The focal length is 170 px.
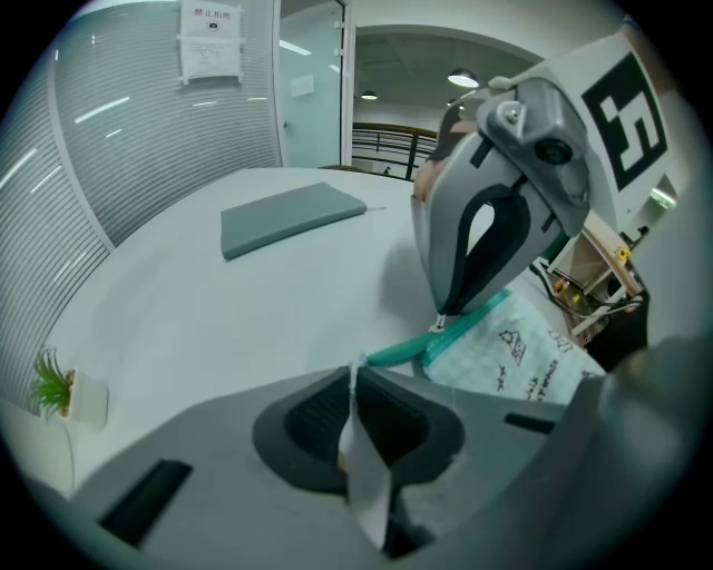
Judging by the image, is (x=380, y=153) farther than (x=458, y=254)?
Yes

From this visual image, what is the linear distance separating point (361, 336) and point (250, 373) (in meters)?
0.09

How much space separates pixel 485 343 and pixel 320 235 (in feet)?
0.69

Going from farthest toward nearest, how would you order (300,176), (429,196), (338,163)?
(338,163)
(300,176)
(429,196)

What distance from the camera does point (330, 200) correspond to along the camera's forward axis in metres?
0.26

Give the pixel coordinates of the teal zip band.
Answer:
[401,349]

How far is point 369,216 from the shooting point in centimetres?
25.6

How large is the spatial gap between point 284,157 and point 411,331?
4.623ft

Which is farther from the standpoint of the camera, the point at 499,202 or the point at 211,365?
the point at 211,365

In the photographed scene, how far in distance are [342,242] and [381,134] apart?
290.8 centimetres

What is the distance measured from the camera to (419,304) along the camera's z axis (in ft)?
0.49

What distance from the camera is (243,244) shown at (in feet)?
0.59

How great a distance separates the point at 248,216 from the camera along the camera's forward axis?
0.748 feet

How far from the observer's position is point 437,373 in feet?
0.29

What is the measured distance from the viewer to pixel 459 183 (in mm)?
67

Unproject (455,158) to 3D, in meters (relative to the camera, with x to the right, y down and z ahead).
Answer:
(0.048, -0.061, 0.062)

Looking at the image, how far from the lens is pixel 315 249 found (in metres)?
0.20

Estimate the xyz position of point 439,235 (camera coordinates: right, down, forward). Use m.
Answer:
(0.046, -0.027, 0.085)
